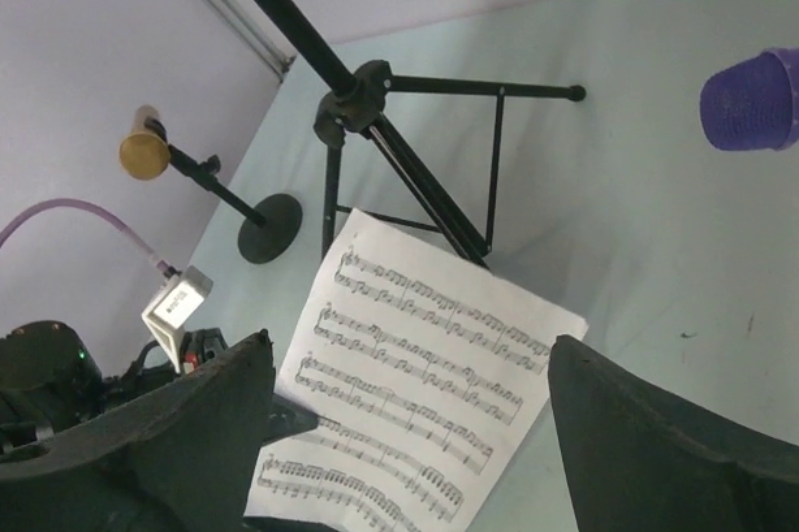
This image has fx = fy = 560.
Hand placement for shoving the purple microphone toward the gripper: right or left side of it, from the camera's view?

right

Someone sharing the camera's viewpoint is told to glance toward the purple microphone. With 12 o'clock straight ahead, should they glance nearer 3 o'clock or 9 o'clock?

3 o'clock

